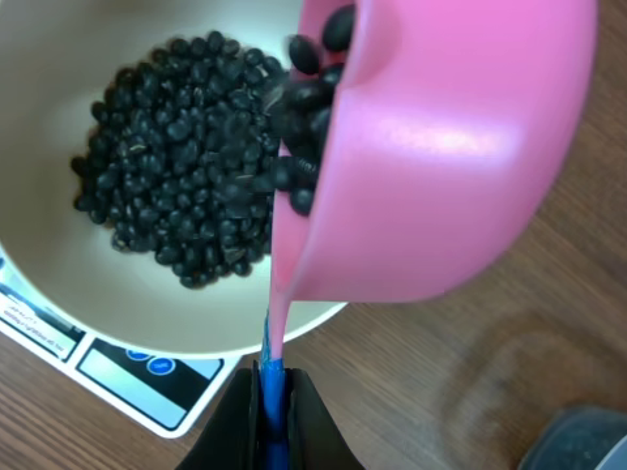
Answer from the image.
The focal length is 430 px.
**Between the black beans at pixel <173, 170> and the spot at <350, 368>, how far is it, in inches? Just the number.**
6.4

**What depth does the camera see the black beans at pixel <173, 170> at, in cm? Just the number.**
19.6

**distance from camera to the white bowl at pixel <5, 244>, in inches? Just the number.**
5.5

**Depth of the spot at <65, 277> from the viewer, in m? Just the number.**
0.158

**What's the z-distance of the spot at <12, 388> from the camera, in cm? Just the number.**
23.7

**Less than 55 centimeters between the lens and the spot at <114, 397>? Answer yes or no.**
yes

